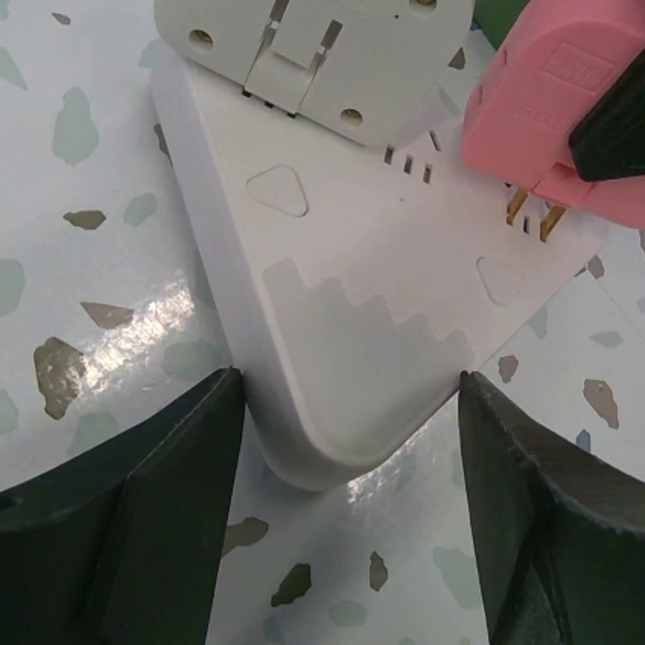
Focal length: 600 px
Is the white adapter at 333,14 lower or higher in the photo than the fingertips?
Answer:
higher
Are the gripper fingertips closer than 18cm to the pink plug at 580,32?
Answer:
yes
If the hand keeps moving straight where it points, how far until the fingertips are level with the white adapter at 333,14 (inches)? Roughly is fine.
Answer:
2in
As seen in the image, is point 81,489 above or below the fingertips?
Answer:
below
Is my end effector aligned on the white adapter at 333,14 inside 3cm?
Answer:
no
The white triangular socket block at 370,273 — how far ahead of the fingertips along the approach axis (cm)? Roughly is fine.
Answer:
2cm
